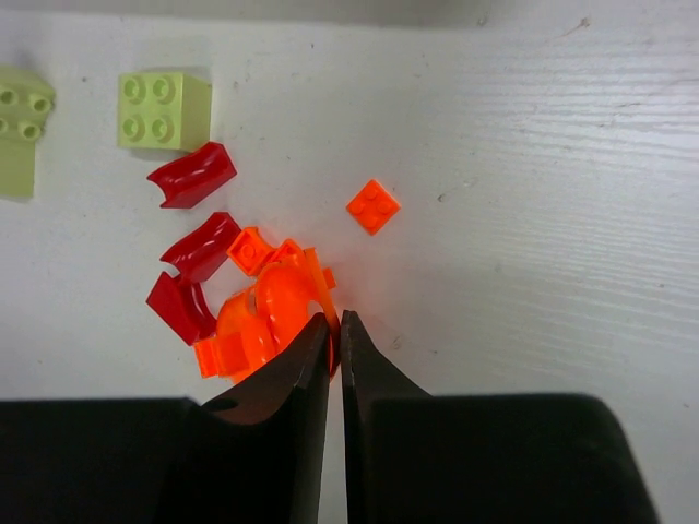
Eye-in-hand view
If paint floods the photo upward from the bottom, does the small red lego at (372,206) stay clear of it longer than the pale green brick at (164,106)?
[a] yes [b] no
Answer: [b] no
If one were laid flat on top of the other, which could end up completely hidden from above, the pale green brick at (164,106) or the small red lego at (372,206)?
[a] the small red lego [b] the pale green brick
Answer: [a] the small red lego
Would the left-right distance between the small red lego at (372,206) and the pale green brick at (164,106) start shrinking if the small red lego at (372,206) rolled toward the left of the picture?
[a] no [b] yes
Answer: [b] yes
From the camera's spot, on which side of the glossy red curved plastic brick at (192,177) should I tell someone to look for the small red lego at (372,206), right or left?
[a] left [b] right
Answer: [b] right
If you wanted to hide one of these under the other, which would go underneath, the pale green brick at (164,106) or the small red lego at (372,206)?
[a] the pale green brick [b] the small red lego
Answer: [b] the small red lego
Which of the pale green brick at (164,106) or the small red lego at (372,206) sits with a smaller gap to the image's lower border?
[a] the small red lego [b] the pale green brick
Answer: [a] the small red lego
